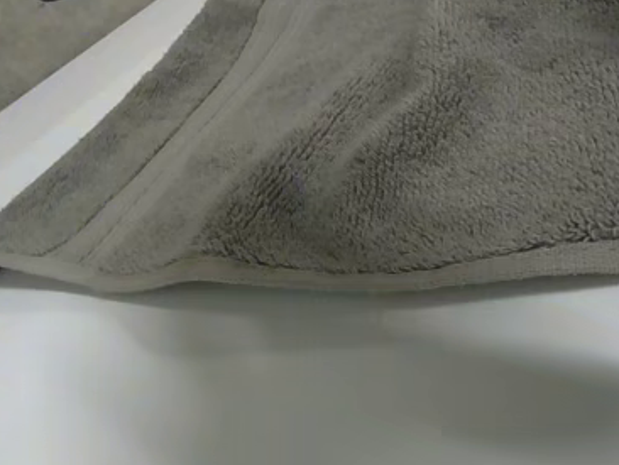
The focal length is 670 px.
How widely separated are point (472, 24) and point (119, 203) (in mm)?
167

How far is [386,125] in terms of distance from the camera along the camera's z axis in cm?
21.4

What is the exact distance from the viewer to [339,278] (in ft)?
0.623

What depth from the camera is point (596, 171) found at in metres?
0.176

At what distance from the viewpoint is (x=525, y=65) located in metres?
0.225

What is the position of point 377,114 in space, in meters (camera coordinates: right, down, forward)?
(0.025, -0.043, 0.237)

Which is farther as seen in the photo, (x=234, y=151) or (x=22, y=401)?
(x=234, y=151)

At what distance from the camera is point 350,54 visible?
0.968 ft

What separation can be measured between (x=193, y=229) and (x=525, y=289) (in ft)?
0.378

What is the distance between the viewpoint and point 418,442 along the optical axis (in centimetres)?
14.8

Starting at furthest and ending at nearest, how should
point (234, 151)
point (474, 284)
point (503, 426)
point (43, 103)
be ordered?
1. point (43, 103)
2. point (234, 151)
3. point (474, 284)
4. point (503, 426)

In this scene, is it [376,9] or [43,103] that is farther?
[43,103]

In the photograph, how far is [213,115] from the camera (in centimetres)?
32.2

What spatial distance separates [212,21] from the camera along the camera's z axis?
14.81 inches

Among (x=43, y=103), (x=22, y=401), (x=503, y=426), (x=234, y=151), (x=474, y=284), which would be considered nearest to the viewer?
(x=503, y=426)

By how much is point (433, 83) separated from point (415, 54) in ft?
0.082

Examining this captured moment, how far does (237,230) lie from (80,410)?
0.071 meters

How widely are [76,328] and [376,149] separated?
0.123m

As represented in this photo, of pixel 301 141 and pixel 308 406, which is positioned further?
pixel 301 141

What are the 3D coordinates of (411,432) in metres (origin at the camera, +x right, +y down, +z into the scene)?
(0.023, 0.044, 0.150)

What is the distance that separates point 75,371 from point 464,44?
6.70 inches

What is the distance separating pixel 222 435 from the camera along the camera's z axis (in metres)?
0.174

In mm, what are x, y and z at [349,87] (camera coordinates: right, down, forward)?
(15, -56, 252)
